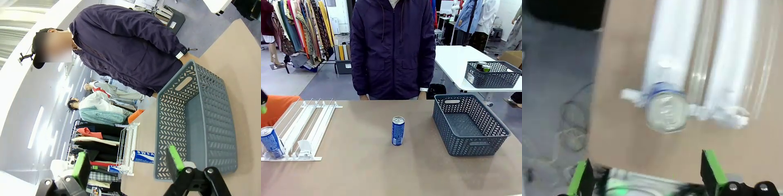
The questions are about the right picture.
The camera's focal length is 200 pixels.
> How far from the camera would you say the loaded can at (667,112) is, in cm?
23.0 centimetres.
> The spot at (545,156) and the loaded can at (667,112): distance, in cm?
153.9 centimetres.
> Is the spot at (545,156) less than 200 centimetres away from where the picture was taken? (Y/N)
Y.
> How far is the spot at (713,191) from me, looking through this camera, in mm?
105 millimetres.
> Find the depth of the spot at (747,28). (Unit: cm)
34.3 centimetres.
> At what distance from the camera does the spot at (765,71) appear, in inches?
14.4 inches.
